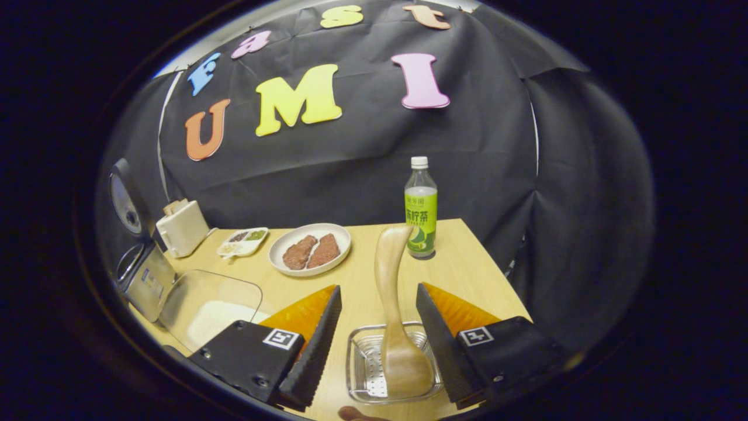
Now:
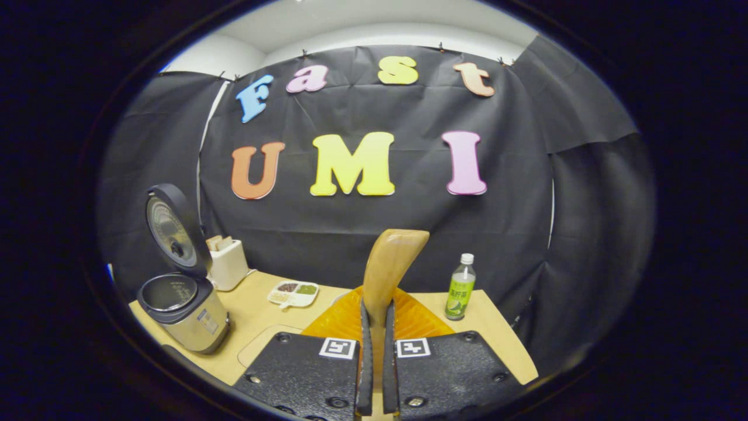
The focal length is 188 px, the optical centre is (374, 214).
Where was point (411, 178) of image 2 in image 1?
[359, 98]
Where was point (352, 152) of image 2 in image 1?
[294, 87]
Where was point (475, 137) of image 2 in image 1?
[430, 57]
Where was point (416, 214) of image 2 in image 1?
[370, 133]
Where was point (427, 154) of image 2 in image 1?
[376, 76]
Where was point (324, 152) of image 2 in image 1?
[266, 94]
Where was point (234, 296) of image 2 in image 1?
[191, 259]
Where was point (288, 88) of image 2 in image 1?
[233, 55]
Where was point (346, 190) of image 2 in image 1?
[290, 123]
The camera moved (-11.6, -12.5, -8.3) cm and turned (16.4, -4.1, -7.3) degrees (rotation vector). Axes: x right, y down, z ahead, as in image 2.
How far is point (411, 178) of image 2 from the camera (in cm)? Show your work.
In image 1: (359, 98)
Lens distortion: too large to triangulate
Depth ≈ 75.1 cm
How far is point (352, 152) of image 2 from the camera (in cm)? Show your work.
In image 1: (294, 87)
Lens distortion: too large to triangulate
Depth ≈ 75.8 cm
